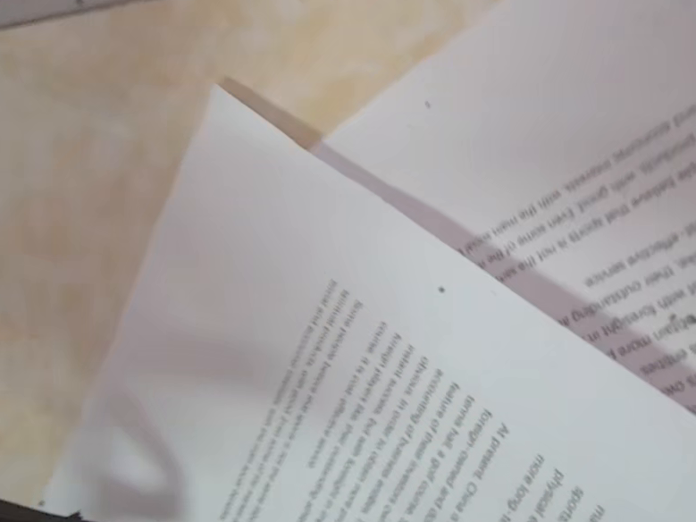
Could you check if the point at (1, 50) is closer to the camera than 230 millimeters?
no
Tell which is farther away: the point at (377, 252) or the point at (175, 347).
the point at (175, 347)
What depth would a depth sensor at the camera report for the point at (381, 220)?
around 206 millimeters
In this picture, how far from the camera is the point at (397, 7)?
around 213 millimeters
How far does the point at (175, 347) sit from the point at (381, 220)?
around 114 millimeters
